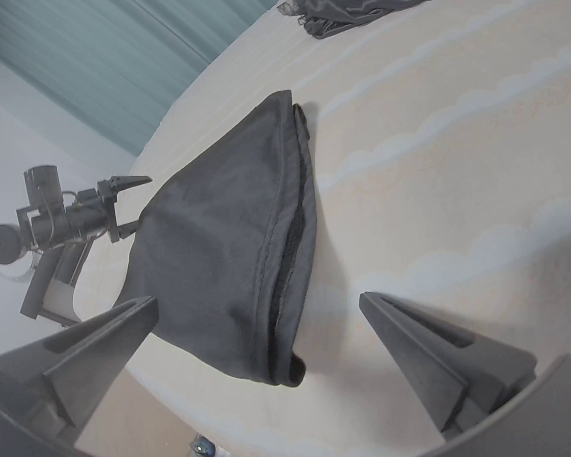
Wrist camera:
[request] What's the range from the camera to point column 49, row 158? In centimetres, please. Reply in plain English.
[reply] In this image, the depth of point column 49, row 158 is roughly 150.7 centimetres.
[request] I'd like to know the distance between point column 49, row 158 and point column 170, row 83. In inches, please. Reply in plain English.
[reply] distance from point column 49, row 158 to point column 170, row 83 is roughly 67.4 inches
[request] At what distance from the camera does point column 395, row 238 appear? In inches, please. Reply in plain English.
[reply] Looking through the camera, point column 395, row 238 is about 4.1 inches away.
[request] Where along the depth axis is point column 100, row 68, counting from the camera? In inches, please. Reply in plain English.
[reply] Seen from the camera, point column 100, row 68 lies at a depth of 46.6 inches.
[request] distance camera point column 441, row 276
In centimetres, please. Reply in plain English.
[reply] In camera coordinates, point column 441, row 276 has a depth of 8.3 centimetres.
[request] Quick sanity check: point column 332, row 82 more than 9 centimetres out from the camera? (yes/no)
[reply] Yes.
